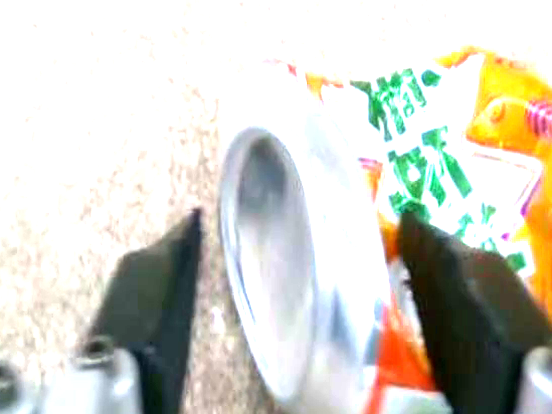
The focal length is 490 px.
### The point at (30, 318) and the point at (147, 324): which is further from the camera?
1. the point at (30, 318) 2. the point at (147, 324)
1. the point at (30, 318)

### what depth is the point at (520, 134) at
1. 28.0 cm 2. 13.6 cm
2. 13.6 cm

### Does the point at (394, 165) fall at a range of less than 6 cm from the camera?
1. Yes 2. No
2. No

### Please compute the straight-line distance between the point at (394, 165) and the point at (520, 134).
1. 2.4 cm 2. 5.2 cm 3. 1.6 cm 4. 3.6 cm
4. 3.6 cm

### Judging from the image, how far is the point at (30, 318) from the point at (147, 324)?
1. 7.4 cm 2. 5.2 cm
2. 5.2 cm

